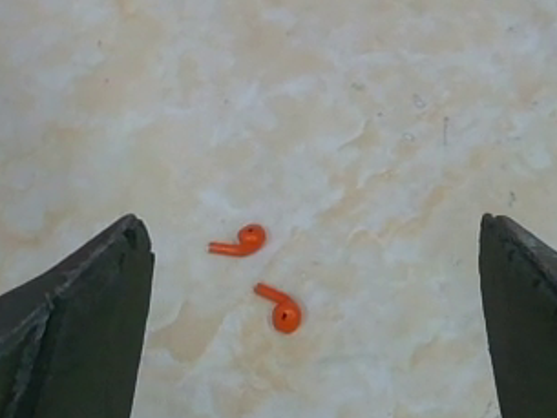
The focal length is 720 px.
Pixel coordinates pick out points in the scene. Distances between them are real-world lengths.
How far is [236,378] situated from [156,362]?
4.4 centimetres

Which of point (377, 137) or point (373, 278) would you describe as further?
point (377, 137)

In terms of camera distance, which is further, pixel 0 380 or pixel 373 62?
pixel 373 62

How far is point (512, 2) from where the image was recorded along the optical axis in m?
0.442

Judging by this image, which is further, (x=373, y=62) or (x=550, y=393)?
(x=373, y=62)

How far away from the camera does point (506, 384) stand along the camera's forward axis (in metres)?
0.127

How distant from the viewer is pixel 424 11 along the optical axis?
0.449 m

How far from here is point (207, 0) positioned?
47.9 cm

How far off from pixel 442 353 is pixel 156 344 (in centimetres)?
14.9

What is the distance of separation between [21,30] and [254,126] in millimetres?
190

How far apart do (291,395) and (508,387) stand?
0.250 m

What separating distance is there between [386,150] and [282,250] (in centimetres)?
8.4

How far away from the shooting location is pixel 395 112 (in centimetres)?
42.3

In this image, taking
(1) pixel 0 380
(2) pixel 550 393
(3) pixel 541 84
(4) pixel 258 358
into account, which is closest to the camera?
(1) pixel 0 380

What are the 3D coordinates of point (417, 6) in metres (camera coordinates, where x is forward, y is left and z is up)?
(0.451, -0.090, 0.132)

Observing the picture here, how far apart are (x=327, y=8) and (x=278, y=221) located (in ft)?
0.505

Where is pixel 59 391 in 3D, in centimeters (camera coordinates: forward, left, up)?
(10.0, 2.9, -2.4)

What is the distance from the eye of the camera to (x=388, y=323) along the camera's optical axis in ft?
1.224

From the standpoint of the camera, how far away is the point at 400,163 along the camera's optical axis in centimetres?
40.8

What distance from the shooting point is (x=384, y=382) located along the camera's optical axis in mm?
362

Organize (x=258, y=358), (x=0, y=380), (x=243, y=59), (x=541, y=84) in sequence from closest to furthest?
(x=0, y=380) → (x=258, y=358) → (x=541, y=84) → (x=243, y=59)

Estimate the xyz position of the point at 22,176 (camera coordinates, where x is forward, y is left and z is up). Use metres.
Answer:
(0.444, 0.156, 0.021)

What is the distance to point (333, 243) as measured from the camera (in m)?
0.395
